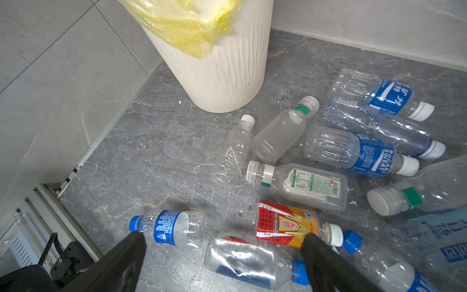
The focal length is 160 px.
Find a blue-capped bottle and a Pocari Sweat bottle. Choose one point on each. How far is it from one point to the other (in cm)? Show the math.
Blue-capped bottle: at (175, 228), depth ≈ 28.8 cm
Pocari Sweat bottle: at (363, 154), depth ≈ 26.9 cm
Offset in the image plane ≈ 33.9 cm
Depth offset = 28.8 − 26.9 = 1.9 cm
Straight-line distance = √(offset in the image plane² + depth offset²) = √(33.9² + 1.9²) = 34.0 cm
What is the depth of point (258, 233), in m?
0.26
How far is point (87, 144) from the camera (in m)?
0.52
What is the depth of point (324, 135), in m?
0.29
